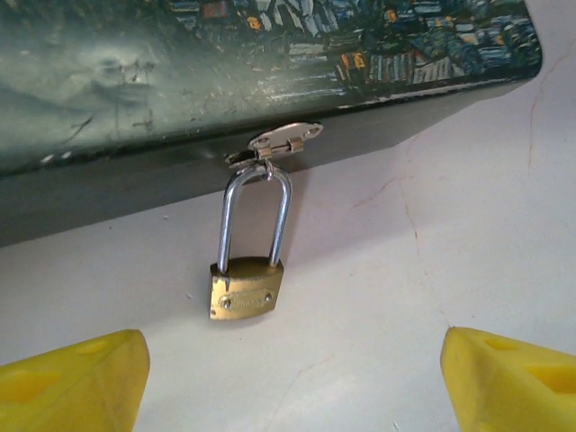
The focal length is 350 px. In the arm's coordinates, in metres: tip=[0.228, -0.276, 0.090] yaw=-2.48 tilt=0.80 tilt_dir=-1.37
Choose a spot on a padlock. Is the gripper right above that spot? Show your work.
Padlock: at (245, 287)
Spot straight below the gripper: (227, 325)
Offset right in the image ≈ 0.002 m
Offset up in the image ≈ 0.017 m
Image right, in the arm's axes = (cos(yaw), sin(yaw)) = (cos(-2.48), sin(-2.48)) = (-0.789, -0.614)
Image up, in the arm's axes = (-sin(yaw), cos(yaw)) = (0.614, -0.789)
Move = offset right · image right + offset up · image up = 0.002 · (-0.789, -0.614) + 0.017 · (0.614, -0.789) = (0.009, -0.015) m
Target = tip + move = (0.228, -0.276) + (0.009, -0.015) = (0.237, -0.291) m
Length of the move = √(0.009² + (-0.015)²) = 0.017 m
Lined up (within 0.02 m)? 0.017 < 0.02, so yes
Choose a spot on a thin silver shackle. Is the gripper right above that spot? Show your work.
Thin silver shackle: at (266, 171)
Spot straight below the gripper: (227, 325)
Offset right in the image ≈ -0.003 m
Offset up in the image ≈ 0.053 m
Image right, in the arm's axes = (cos(yaw), sin(yaw)) = (cos(-2.48), sin(-2.48)) = (-0.789, -0.614)
Image up, in the arm's axes = (-sin(yaw), cos(yaw)) = (0.614, -0.789)
Move = offset right · image right + offset up · image up = -0.003 · (-0.789, -0.614) + 0.053 · (0.614, -0.789) = (0.035, -0.040) m
Target = tip + move = (0.228, -0.276) + (0.035, -0.040) = (0.263, -0.316) m
Length of the move = √(0.035² + (-0.040)²) = 0.053 m
Lined up (within 0.02 m)? 0.053 ≥ 0.02, so no
